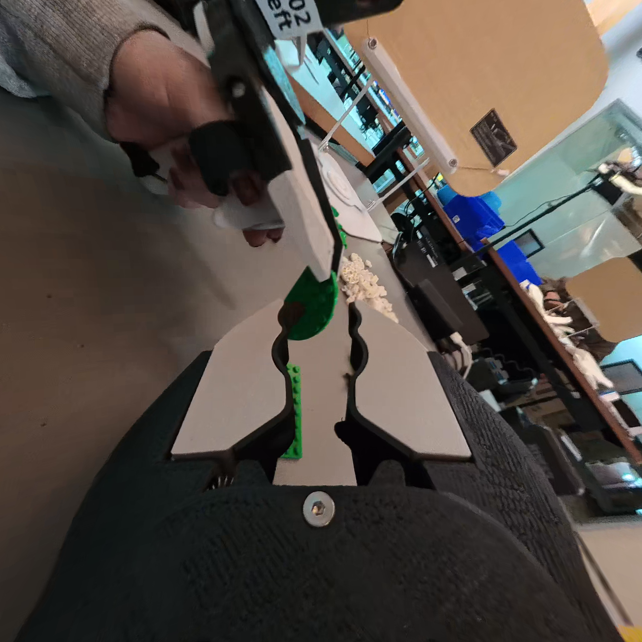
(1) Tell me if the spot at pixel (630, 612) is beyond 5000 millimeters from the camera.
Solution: Nope
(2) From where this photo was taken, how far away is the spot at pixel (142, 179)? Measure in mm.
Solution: Its depth is about 180 millimeters.
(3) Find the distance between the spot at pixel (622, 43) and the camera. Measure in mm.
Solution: Maybe 2618 millimeters.
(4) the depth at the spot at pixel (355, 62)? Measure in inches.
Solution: About 83.2 inches.
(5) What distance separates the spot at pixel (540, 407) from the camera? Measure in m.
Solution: The camera is 3.191 meters from the spot at pixel (540, 407).
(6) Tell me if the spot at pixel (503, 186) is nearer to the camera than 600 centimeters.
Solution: Yep
